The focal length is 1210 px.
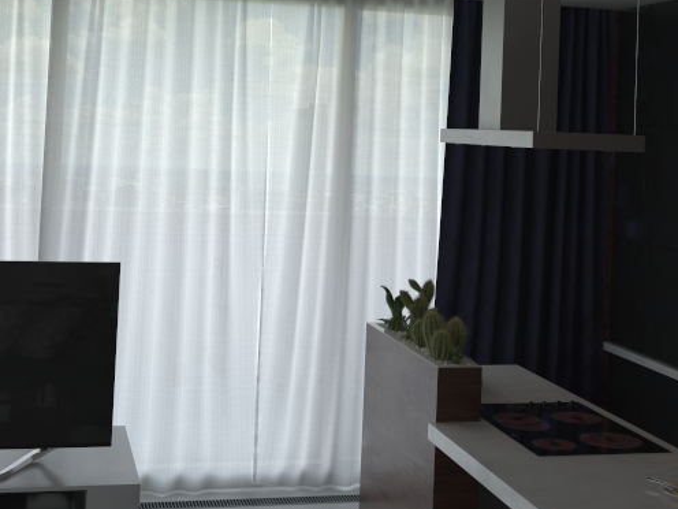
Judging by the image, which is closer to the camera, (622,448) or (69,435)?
(622,448)

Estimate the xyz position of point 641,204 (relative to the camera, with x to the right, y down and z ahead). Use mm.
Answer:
(1558, -256, 6217)

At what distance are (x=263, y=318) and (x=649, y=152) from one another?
214 cm

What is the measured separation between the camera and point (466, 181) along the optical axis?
6.41 m

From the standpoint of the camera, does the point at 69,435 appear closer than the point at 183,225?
Yes

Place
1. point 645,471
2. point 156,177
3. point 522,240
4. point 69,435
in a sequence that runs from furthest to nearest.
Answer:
point 522,240
point 156,177
point 69,435
point 645,471

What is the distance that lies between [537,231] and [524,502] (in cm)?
290

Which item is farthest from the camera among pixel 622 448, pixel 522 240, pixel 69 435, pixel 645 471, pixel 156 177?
pixel 522 240

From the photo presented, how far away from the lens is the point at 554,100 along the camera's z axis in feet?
16.2

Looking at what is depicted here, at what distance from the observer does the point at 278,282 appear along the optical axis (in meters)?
6.30

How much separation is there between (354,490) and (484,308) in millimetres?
1142

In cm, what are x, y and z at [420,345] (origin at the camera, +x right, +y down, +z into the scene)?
(33, 36, 505)

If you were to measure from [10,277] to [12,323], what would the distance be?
0.58 ft

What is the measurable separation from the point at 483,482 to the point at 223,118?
8.72ft

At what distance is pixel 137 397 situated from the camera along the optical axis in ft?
20.1

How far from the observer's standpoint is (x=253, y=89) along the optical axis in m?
6.13

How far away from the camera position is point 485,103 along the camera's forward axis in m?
5.05

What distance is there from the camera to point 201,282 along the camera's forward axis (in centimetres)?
615

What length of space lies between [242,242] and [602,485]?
2.72 m

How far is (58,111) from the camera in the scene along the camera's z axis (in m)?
5.90

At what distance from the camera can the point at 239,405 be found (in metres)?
6.29

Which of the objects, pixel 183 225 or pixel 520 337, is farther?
pixel 520 337

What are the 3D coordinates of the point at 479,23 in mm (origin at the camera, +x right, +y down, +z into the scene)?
(747, -1220, 6328)
